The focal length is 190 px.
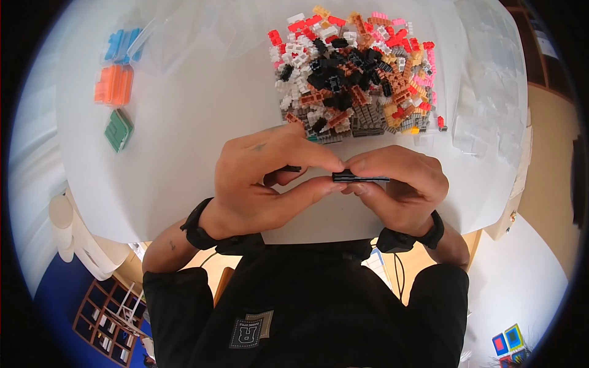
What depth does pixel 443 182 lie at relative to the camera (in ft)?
0.376

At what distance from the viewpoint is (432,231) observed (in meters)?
0.179

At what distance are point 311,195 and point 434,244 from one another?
182 millimetres

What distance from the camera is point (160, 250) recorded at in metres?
0.194

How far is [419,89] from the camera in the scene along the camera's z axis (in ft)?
0.484

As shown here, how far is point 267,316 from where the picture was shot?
20.2 centimetres

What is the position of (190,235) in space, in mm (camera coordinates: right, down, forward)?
(-112, 56, 169)

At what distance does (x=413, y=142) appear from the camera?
0.198 m

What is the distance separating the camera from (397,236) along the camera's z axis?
8.22 inches

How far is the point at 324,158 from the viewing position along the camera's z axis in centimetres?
11.2

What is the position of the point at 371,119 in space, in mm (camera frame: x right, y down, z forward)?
(74, -63, 172)

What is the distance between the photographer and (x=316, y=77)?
13.3 centimetres

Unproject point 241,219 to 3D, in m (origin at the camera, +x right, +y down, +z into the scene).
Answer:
(-0.042, 0.028, 0.137)
